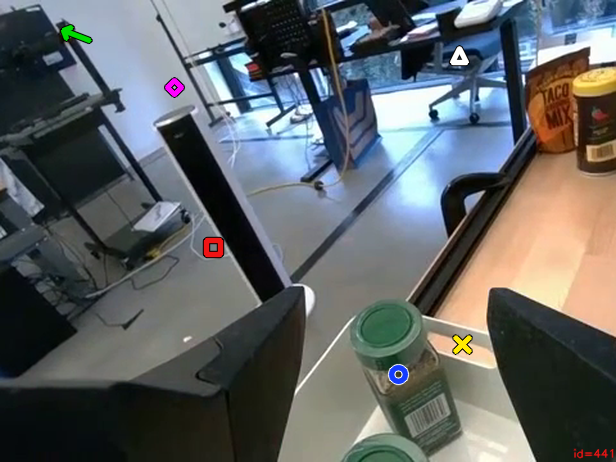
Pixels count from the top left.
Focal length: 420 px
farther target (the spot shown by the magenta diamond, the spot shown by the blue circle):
spot shown by the magenta diamond
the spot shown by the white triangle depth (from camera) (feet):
8.9
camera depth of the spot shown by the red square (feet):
8.8
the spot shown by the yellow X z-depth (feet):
0.9
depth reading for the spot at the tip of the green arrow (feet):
7.5
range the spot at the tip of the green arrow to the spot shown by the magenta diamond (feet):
7.0
